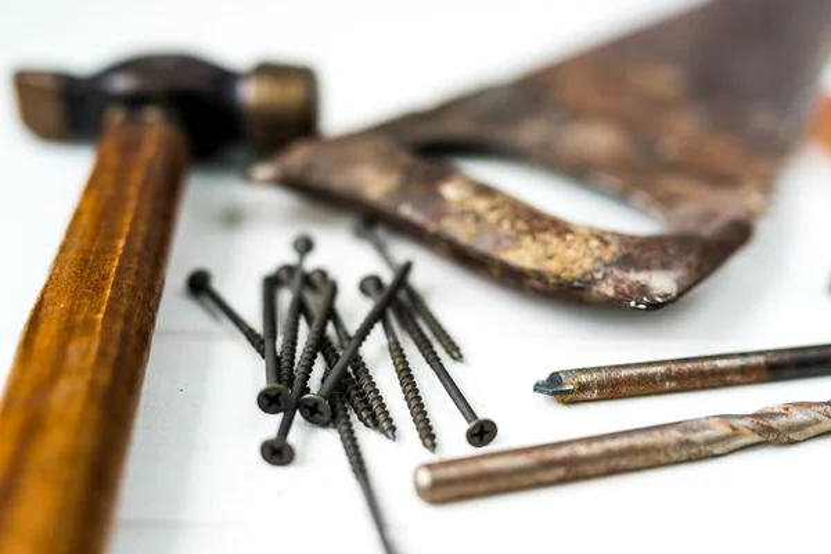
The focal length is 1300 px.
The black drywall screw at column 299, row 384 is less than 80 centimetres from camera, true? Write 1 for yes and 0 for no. 1
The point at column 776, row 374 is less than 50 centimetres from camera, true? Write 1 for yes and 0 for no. 1
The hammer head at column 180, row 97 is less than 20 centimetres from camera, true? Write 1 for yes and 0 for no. 0
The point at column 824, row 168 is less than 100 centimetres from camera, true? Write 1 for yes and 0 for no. 1
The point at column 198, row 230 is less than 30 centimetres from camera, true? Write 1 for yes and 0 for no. 0
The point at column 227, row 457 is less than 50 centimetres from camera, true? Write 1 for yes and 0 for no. 1
